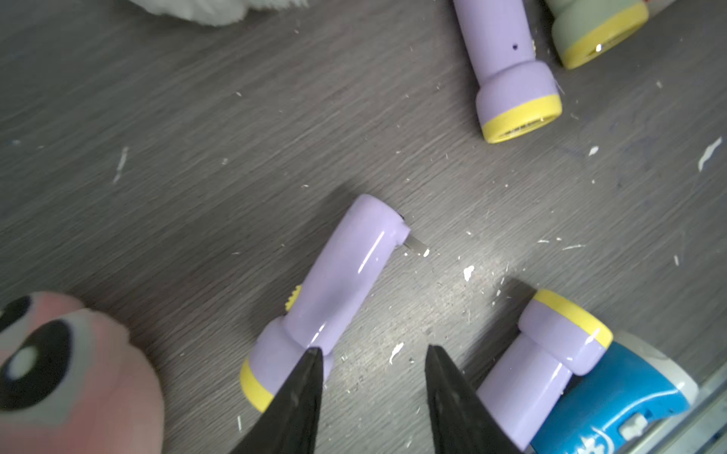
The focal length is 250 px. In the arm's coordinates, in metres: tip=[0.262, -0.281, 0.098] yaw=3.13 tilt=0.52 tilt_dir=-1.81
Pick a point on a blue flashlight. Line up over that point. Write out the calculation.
Blue flashlight: pixel (614, 396)
Where the gripper would land: (359, 317)
Error right in the image ~ 0.164 m
Error up in the image ~ -0.054 m
Image right, in the arm's axes = (cos(yaw), sin(yaw)) = (cos(3.13), sin(3.13)) = (-1.000, 0.012)
Image up, in the arm's axes = (-sin(yaw), cos(yaw)) = (-0.012, -1.000)
Move = error right * image right + error up * image up = 0.164 * (-1.000, 0.012) + (-0.054) * (-0.012, -1.000) = (-0.163, 0.056) m
Goal = tip + move = (0.262, -0.281) + (-0.163, 0.056) = (0.099, -0.225) m
Distance to move = sqrt((-0.163)**2 + 0.056**2) = 0.172 m
Lined up before moving (within 0.02 m)? 0.172 >= 0.02, so no
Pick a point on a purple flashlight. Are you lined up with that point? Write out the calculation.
Purple flashlight: pixel (334, 282)
Where the gripper would land: (359, 317)
Error right in the image ~ -0.014 m
Error up in the image ~ 0.021 m
Image right, in the arm's axes = (cos(yaw), sin(yaw)) = (cos(3.13), sin(3.13)) = (-1.000, 0.012)
Image up, in the arm's axes = (-sin(yaw), cos(yaw)) = (-0.012, -1.000)
Move = error right * image right + error up * image up = -0.014 * (-1.000, 0.012) + 0.021 * (-0.012, -1.000) = (0.014, -0.021) m
Goal = tip + move = (0.262, -0.281) + (0.014, -0.021) = (0.276, -0.302) m
Distance to move = sqrt(0.014**2 + (-0.021)**2) = 0.025 m
Lined up (within 0.02 m)? 0.025 >= 0.02, so no
